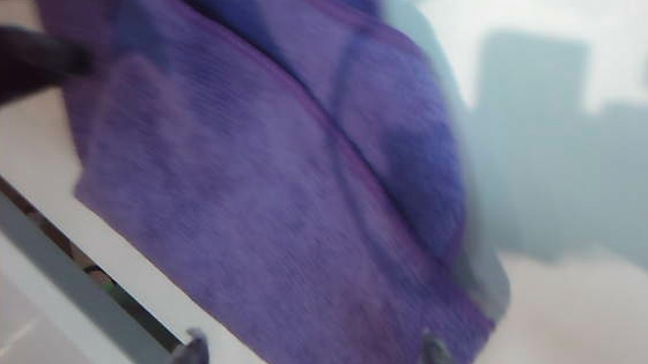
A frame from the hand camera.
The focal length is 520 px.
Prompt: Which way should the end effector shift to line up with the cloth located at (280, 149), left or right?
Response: left

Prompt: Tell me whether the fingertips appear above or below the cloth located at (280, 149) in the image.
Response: below

